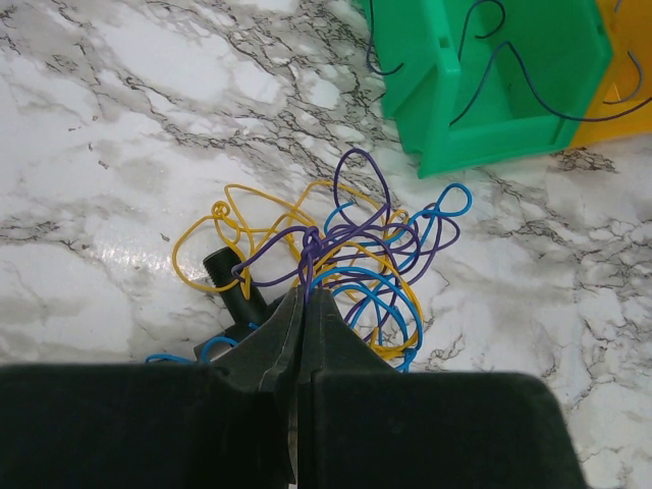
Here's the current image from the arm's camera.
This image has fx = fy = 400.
- Find how much deeper the surface at [564, 355] is than the surface at [437, 164] in this image.
- approximately 0.043 m
- Estimate the real-world distance between the surface at [312, 328] and the surface at [437, 164].
- approximately 0.175 m
- Which lies at a shorter distance from the camera: the surface at [37, 355] or the surface at [367, 90]?
- the surface at [37, 355]
